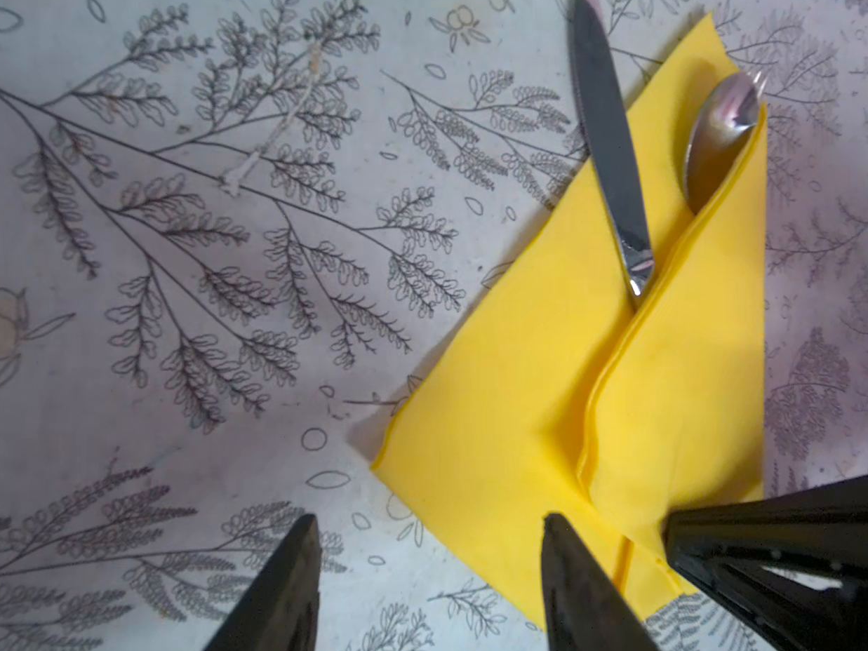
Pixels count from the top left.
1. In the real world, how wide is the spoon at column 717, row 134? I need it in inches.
The spoon at column 717, row 134: about 0.8 inches.
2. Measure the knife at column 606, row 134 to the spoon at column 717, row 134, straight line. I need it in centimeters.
Just about 4.6 centimeters.
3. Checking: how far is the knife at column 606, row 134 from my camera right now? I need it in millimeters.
It's about 159 millimeters away.
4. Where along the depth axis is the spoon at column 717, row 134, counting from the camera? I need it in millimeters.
The depth is 171 millimeters.
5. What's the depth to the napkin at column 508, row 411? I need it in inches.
Maybe 5.7 inches.
